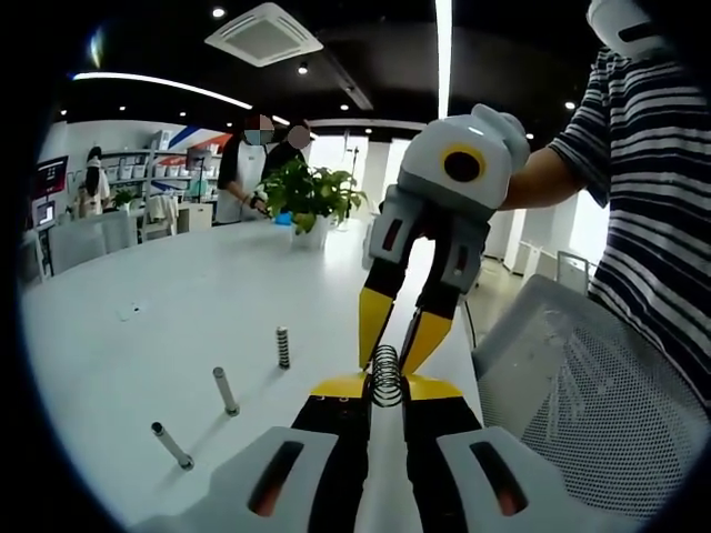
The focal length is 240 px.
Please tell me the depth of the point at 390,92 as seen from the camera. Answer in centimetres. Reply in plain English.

The point at 390,92 is at a depth of 296.9 centimetres.

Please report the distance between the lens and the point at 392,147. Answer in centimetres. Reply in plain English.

Looking through the camera, the point at 392,147 is about 426.2 centimetres away.

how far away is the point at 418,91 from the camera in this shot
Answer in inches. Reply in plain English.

From the lens, the point at 418,91 is about 109.9 inches away.

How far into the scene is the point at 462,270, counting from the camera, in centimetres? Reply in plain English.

The estimated depth of the point at 462,270 from the camera is 15.0 centimetres.

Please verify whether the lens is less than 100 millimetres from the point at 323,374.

no

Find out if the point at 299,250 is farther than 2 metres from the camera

no

